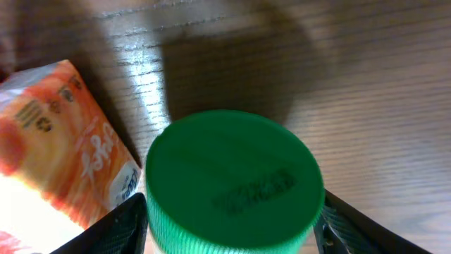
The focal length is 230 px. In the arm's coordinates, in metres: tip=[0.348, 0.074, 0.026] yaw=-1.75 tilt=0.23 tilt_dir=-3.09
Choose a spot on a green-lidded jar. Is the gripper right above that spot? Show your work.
Green-lidded jar: at (235, 188)
Going straight down, the gripper lands at: (219, 145)
Gap right in the image ≈ 0.004 m
Gap up in the image ≈ 0.024 m (as if seen from straight overhead; perspective puts the point's pixel below the landing spot)
Image right, in the arm's axes = (cos(yaw), sin(yaw)) = (cos(-1.75), sin(-1.75)) = (-0.178, -0.984)
Image up, in the arm's axes = (-sin(yaw), cos(yaw)) = (0.984, -0.178)
Move = gap right · image right + gap up · image up = 0.004 · (-0.178, -0.984) + 0.024 · (0.984, -0.178) = (0.023, -0.008) m
New position = tip + move = (0.348, 0.074) + (0.023, -0.008) = (0.371, 0.066) m
Length of the move = √(0.023² + (-0.008)²) = 0.024 m
Lined up (within 0.02 m)? 0.024 ≥ 0.02, so no
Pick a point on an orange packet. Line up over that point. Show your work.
Orange packet: at (71, 170)
Going straight down, the gripper lands at: (219, 145)
Gap right in the image ≈ -0.052 m
Gap up in the image ≈ 0.026 m (as if seen from straight overhead; perspective puts the point's pixel below the landing spot)
Image right, in the arm's axes = (cos(yaw), sin(yaw)) = (cos(-1.75), sin(-1.75)) = (-0.178, -0.984)
Image up, in the arm's axes = (-sin(yaw), cos(yaw)) = (0.984, -0.178)
Move = gap right · image right + gap up · image up = -0.052 · (-0.178, -0.984) + 0.026 · (0.984, -0.178) = (0.035, 0.047) m
New position = tip + move = (0.348, 0.074) + (0.035, 0.047) = (0.383, 0.121) m
Length of the move = √(0.035² + 0.047²) = 0.059 m
Already lined up (within 0.02 m)? 0.059 ≥ 0.02, so no
